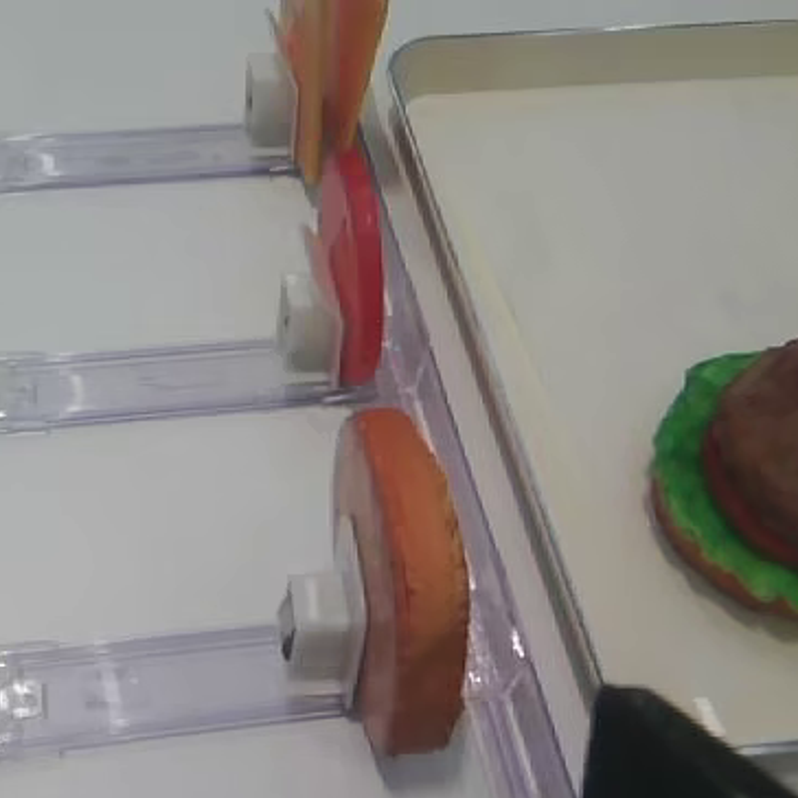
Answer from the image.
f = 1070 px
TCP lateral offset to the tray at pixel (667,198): Right 18.0 cm.
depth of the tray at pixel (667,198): 48.5 cm.
